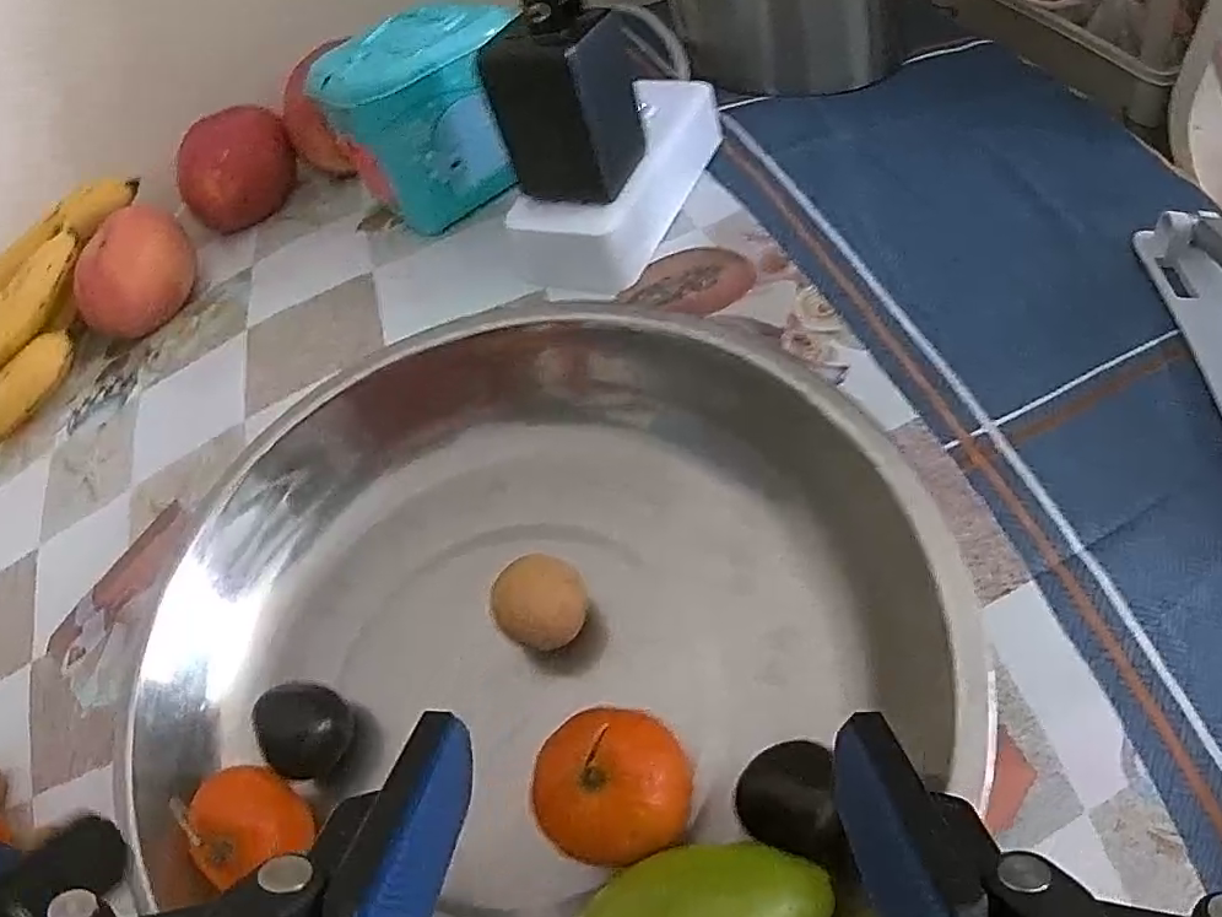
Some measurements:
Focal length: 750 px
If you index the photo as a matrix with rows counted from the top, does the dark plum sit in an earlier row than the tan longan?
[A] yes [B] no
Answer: [B]
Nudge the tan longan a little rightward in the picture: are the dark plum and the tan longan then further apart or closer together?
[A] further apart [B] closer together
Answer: [B]
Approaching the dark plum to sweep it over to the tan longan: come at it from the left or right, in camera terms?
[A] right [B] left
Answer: [A]
